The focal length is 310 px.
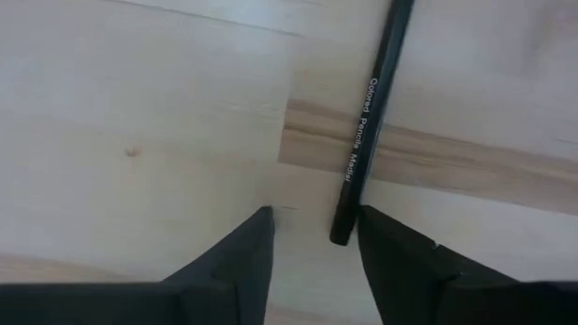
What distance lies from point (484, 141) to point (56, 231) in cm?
16.3

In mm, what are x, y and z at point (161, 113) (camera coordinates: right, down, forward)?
(-45, -17, 109)

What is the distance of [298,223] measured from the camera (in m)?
0.12

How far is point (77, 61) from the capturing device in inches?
4.18

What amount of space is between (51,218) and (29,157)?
0.02 m

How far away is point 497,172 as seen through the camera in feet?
0.37

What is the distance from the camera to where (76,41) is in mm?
105

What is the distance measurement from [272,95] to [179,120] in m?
0.03

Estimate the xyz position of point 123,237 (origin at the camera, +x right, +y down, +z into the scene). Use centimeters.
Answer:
(-6.3, 2.9, 11.7)

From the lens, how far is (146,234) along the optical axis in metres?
0.12

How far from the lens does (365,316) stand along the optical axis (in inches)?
4.82

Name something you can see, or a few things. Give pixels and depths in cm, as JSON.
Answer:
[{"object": "black pencil", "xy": [370, 125], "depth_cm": 10.6}]

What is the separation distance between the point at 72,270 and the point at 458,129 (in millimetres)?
155

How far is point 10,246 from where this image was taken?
118 millimetres

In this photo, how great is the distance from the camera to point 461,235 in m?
0.12
